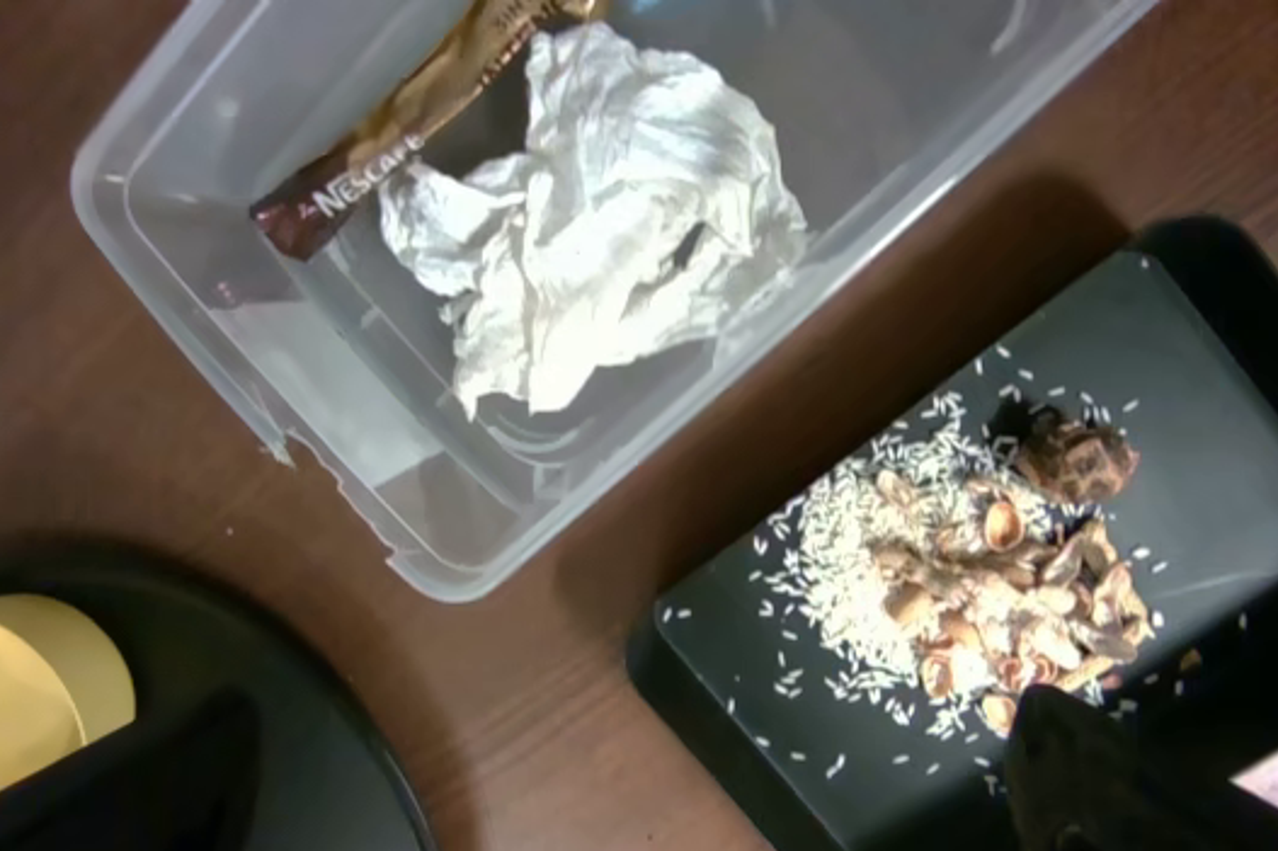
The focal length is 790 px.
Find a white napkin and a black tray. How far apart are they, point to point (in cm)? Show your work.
White napkin: at (544, 241), depth ≈ 28.9 cm
Black tray: at (1264, 500), depth ≈ 30.8 cm
Difference across the image ≈ 29.9 cm
Depth difference = 30.8 - 28.9 = 1.9 cm
Straight-line distance = sqrt(difference across the image^2 + depth difference^2) = sqrt(29.9^2 + 1.9^2) = 30.0 cm
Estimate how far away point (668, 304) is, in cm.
31.0
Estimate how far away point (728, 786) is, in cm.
34.5
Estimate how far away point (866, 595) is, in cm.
33.2
